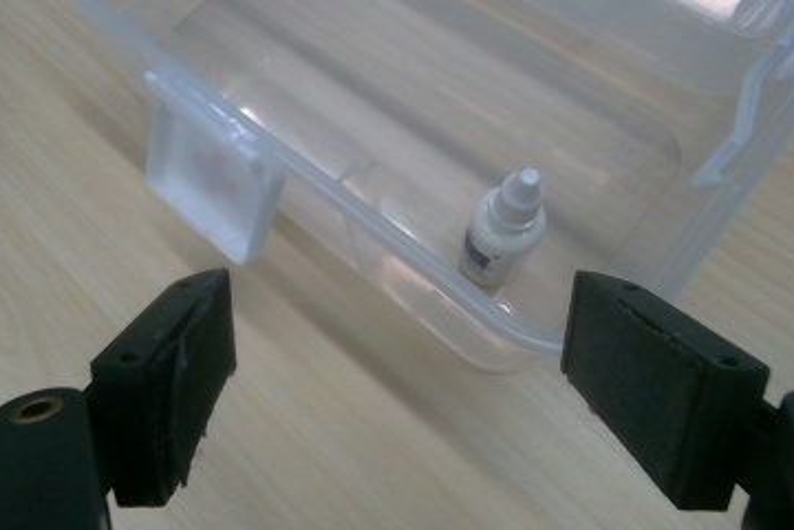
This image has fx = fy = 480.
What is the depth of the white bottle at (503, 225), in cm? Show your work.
Real span ≈ 2.7 cm
Endpoints: (477, 203), (530, 247)
Span in pixels = √((530 − 477)² + (247 − 203)²) = 69 px
Depth = focal length × real span / span in pixels = 480 × 2.7 / 69 = 18.8 cm
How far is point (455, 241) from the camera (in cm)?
25.3
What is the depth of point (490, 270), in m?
0.218
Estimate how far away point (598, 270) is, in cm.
24.1
